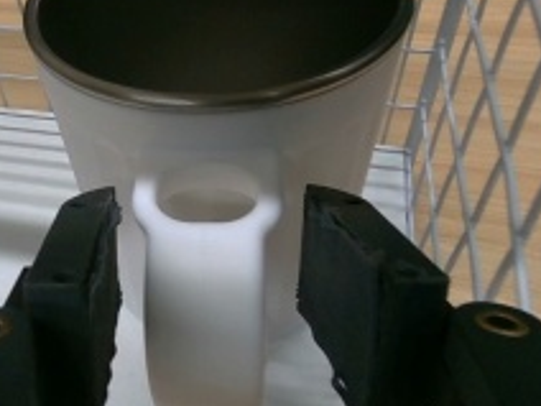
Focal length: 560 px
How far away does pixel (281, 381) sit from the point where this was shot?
Pixel (281, 381) sits about 17.0 cm away.
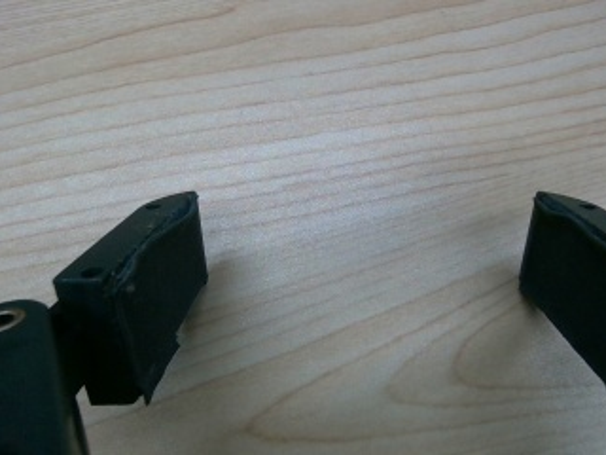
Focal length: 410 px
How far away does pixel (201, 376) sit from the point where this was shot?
Pixel (201, 376) sits about 11.3 cm away.
